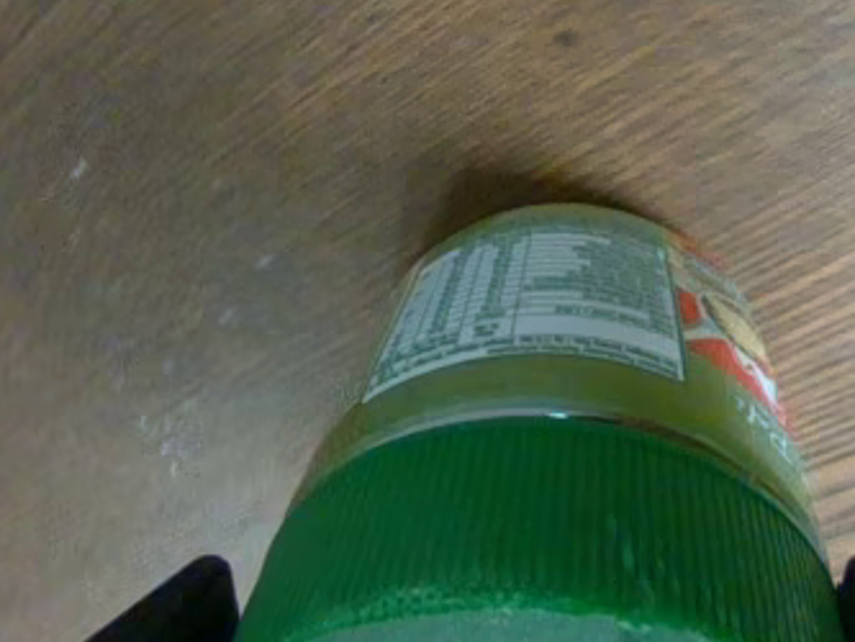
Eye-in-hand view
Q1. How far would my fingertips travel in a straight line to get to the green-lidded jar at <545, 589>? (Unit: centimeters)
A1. Around 3.3cm.

